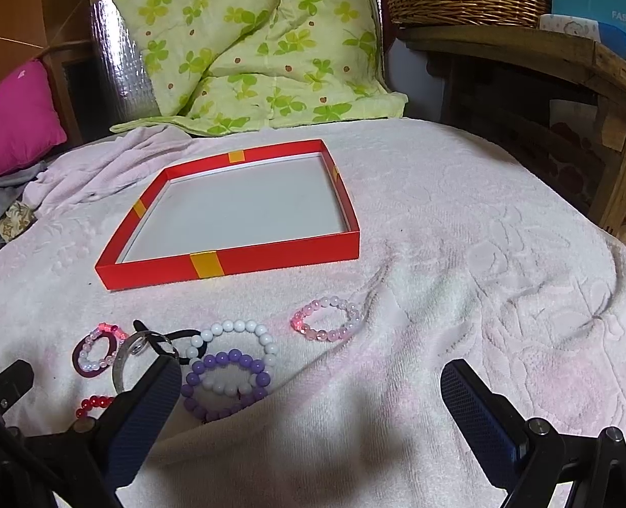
Can you see whether the surface at <368, 393> or the surface at <320, 269> is farther from the camera?
=> the surface at <320, 269>
Can you see whether the surface at <499, 348> or the surface at <186, 334> is farther from the camera?
=> the surface at <186, 334>
Can you see whether the surface at <64, 320> or the surface at <540, 345> is farther from the camera?
=> the surface at <64, 320>
How far does the surface at <340, 149> lie from the point of view of this shot, in centimeters?
=> 51.7cm
